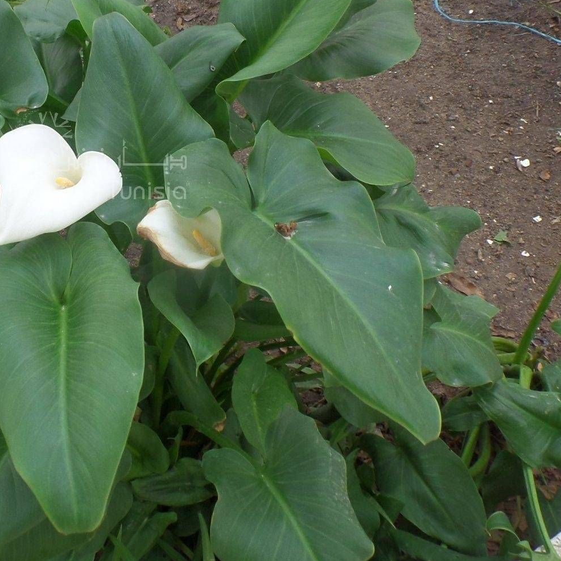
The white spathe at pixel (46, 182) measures 119 mm across.
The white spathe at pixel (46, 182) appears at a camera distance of 1414 mm.
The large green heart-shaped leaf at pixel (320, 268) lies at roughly 1332 mm from the camera.
